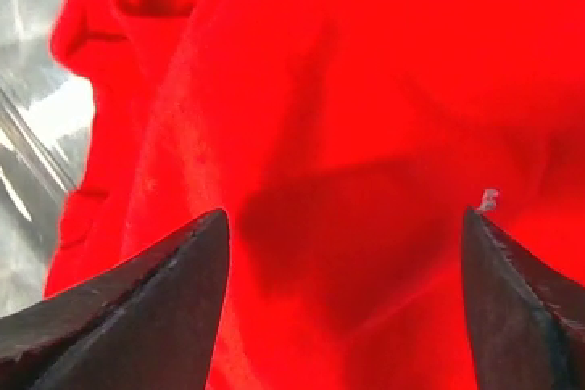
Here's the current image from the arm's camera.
What's the remaining forward stroke to the cloth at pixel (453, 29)? Use inches. Answer in a sentence.
Answer: The fingertips would come level with the cloth after a forward move of 2.0 in.
For this frame, decide whether the end effector is aligned with the cloth to within 1.9 in.
Answer: yes
